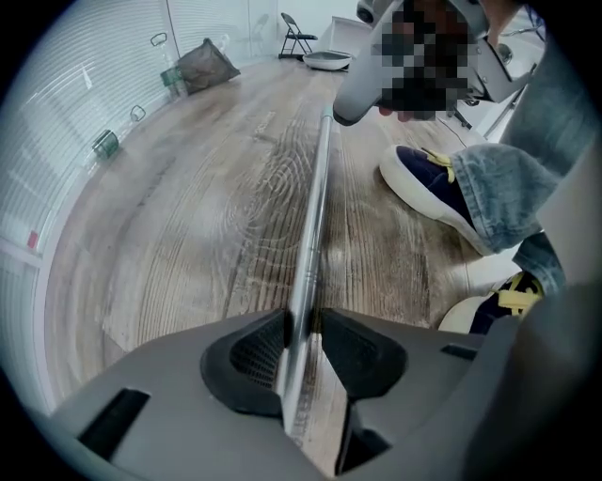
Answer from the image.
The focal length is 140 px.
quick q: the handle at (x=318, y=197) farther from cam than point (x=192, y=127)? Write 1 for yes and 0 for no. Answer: 0
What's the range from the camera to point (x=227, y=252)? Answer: around 0.117 m
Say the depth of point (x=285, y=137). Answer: around 0.192 m
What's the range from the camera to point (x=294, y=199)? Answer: around 0.144 m
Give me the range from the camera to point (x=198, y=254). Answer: around 0.114 m
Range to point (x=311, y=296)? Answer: around 0.109 m
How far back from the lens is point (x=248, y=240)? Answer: around 0.123 m
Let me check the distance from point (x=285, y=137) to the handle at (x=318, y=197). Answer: around 0.136 m
